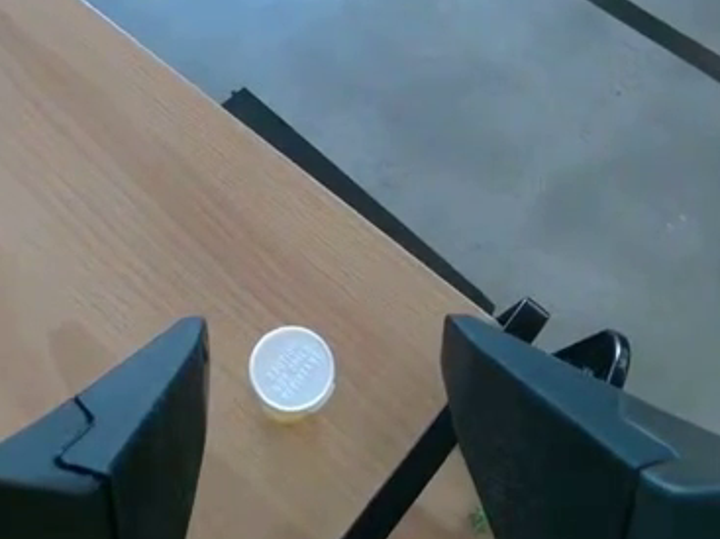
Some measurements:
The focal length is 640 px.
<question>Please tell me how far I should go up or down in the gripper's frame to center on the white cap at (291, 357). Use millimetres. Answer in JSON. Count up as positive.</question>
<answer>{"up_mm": -49}</answer>
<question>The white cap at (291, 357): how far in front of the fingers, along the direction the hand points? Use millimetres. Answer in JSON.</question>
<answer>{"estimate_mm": 75}</answer>
